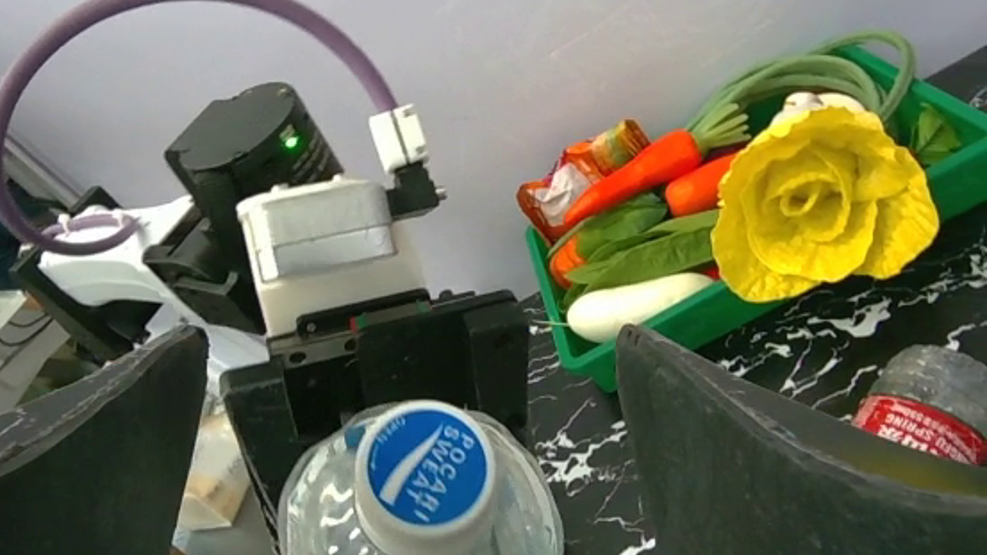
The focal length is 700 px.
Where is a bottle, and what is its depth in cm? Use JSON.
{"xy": [422, 527], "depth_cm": 13.6}
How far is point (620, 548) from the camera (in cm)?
52.3
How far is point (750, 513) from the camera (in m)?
0.09
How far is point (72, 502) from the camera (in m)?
0.09
